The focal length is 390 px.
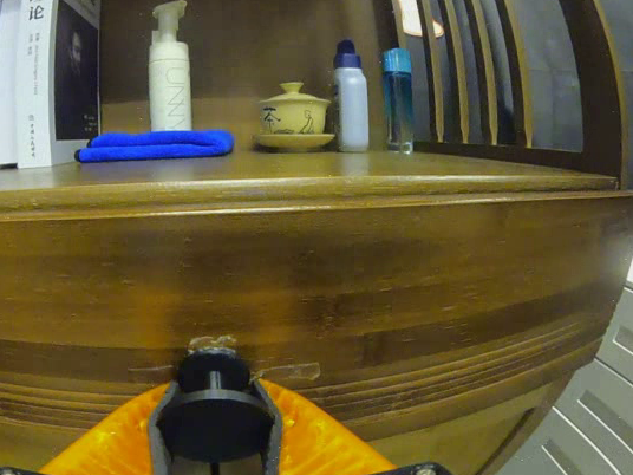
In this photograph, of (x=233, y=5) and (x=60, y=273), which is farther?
(x=233, y=5)

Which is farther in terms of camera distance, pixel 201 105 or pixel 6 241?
pixel 201 105

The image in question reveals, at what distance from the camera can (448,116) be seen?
1.350 feet

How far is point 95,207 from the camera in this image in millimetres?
119

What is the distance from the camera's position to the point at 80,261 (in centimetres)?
11.9

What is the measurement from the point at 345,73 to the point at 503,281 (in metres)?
0.305

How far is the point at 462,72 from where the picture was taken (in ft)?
1.185

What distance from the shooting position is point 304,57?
1.527 feet

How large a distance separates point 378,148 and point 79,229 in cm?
42.2

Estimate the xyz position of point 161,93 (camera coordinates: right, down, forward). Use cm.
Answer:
(-14.6, -16.5, 33.6)

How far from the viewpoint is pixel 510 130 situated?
31.5 cm

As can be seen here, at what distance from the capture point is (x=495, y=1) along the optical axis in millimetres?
257

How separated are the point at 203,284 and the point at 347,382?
83 mm

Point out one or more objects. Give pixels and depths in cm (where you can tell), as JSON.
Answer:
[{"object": "worktop", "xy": [203, 180]}, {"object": "blue cloth", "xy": [156, 145], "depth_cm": 30.3}, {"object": "round drawer knob", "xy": [213, 416], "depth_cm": 10.5}]

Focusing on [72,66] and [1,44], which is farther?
[72,66]

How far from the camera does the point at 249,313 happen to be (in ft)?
0.461

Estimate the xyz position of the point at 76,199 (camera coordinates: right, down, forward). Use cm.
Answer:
(-8.4, -1.6, 11.7)

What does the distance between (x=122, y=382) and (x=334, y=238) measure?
0.108m
